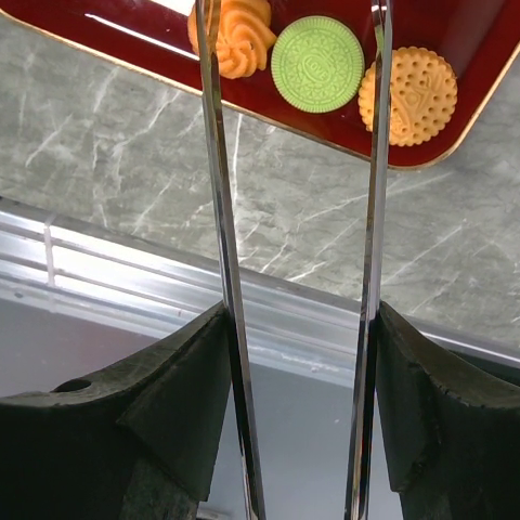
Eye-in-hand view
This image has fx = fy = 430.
Operator: Numbering the items starting from the image's right edge, which gets number 1, the scalloped orange cookie near (x=424, y=80) or the round light-green cookie near (x=317, y=65)?
Robot: the scalloped orange cookie
Operator: When passing the scalloped orange cookie near (x=424, y=80) over to the round light-green cookie near (x=317, y=65), does the object travel leftward in the photo?
Robot: yes
